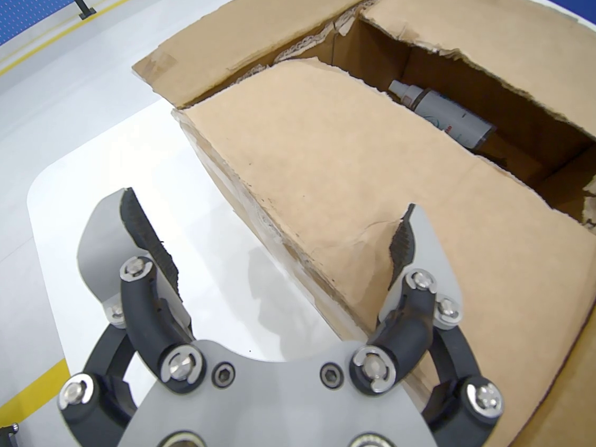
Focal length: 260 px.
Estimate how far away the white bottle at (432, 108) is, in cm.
30.3
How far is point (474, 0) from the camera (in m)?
0.200
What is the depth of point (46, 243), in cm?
31.1
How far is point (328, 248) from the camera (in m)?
0.128
